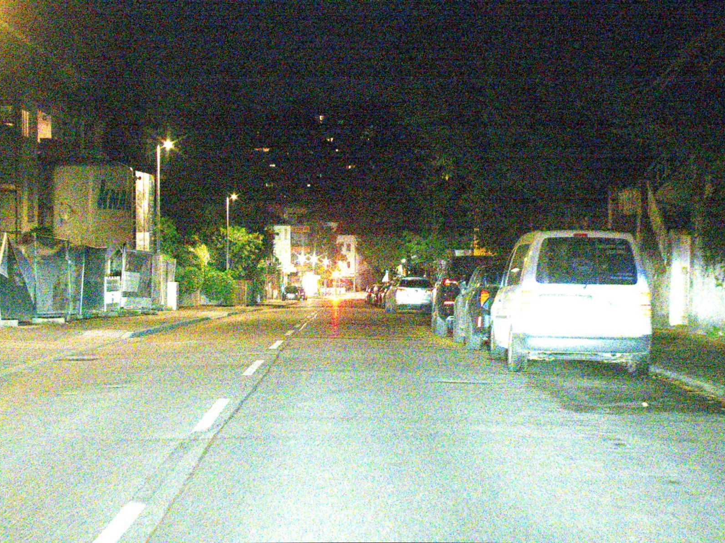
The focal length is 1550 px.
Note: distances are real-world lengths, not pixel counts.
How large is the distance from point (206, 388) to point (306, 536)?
27.8 ft

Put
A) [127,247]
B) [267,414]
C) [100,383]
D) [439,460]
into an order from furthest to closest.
[127,247], [100,383], [267,414], [439,460]

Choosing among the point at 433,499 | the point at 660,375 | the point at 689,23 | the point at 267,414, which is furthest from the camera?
the point at 689,23

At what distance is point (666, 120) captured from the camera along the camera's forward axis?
26149mm

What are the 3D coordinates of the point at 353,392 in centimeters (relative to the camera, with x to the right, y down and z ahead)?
(-9, 123, 1587)

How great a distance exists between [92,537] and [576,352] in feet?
40.2

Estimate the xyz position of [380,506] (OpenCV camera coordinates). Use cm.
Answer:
(11, 133, 885)

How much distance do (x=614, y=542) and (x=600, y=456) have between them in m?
3.33

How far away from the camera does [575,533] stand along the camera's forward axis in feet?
26.8

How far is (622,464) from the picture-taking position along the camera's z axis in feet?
35.1

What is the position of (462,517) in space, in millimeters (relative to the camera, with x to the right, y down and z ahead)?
(556, 1363, 8651)

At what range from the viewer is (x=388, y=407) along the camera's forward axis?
565 inches

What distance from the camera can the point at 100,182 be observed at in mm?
48796

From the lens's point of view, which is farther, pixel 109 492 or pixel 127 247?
pixel 127 247

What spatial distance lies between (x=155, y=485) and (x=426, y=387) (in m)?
7.18

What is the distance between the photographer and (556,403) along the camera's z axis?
15071 millimetres

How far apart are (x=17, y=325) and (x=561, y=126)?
48.3ft

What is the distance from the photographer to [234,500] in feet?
29.6

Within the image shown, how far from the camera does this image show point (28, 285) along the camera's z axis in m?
32.2

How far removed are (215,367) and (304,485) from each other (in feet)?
31.6

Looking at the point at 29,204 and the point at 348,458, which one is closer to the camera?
the point at 348,458

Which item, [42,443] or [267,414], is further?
[267,414]

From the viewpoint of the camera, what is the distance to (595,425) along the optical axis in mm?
13226
